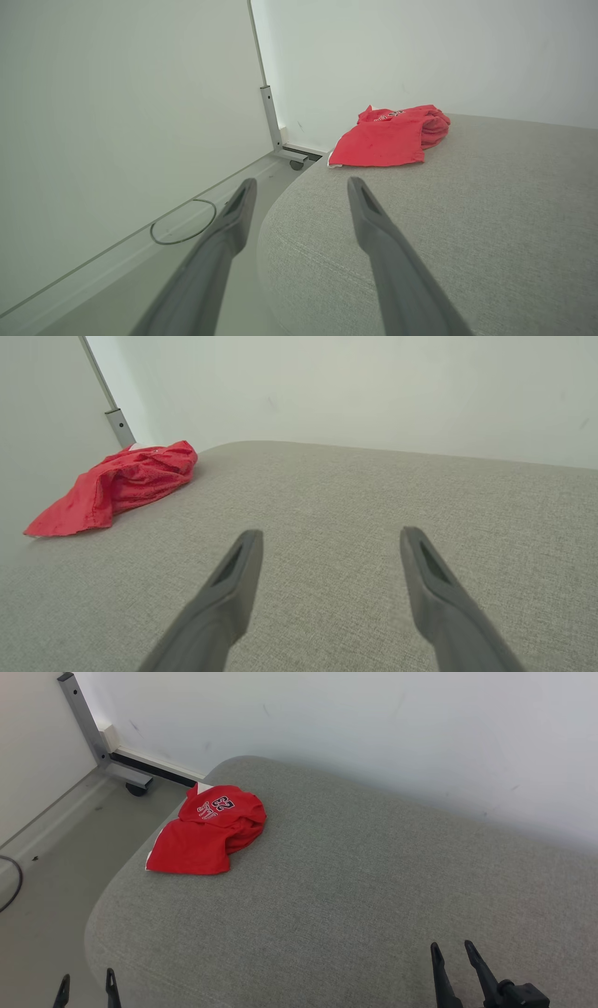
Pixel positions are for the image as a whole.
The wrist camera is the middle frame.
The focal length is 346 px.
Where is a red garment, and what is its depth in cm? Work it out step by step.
Position in the image: (118, 486)
Endpoints: (27, 535), (191, 447)
Span in the image = sqrt((191 - 27)**2 + (535 - 447)**2) = 186 px
True span ~ 23.1 cm
Distance = focal length * true span / span in the image = 346 * 23.1 / 186 = 43.0 cm
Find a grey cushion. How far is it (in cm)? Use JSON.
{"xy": [491, 531], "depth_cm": 26.2}
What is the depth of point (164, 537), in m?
0.343
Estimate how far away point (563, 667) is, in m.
0.167
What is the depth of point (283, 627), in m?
0.222
